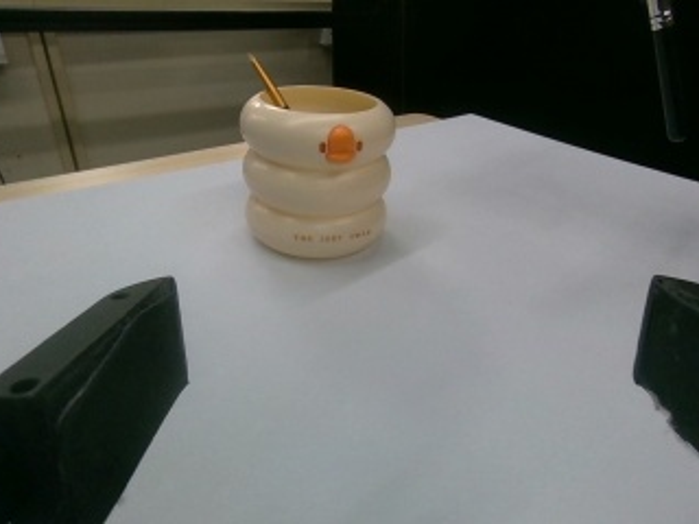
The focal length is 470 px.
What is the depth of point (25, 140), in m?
1.28
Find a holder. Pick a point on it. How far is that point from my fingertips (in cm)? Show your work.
Where the fingertips would meet: pixel (404, 289), depth ≈ 11.2 cm
Holder: pixel (320, 171), depth ≈ 28.9 cm
Forward = object depth - fingertip depth = 28.9 - 11.2 = 17.7 cm
Right of the fingertips ≈ -3.5 cm
Down from the fingertips ≈ -6.2 cm
Distance = √(forward² + right² + down²) = √(17.7² + (-3.5)² + (-6.2)²) = 19.1 cm
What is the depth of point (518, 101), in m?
1.17
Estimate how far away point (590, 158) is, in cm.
56.1
